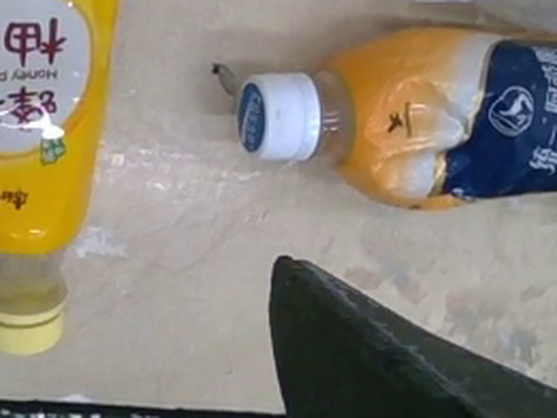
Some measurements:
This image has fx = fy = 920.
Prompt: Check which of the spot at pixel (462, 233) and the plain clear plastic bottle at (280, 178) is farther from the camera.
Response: No plain clear plastic bottle visible

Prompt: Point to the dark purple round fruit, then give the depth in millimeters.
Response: Dark purple round fruit not found

Prompt: Depth check: is the spot at pixel (13, 280) in front of the spot at pixel (218, 265) from the camera's point of view? (Y/N)
Response: Y

Prompt: Find an orange dark-labelled bottle and give the pixel.
Response: (538, 118)

Prompt: Give an estimate of the distance between the spot at pixel (545, 308) and the spot at pixel (489, 20). Roughly is fine.
Response: Approx. 159 millimetres

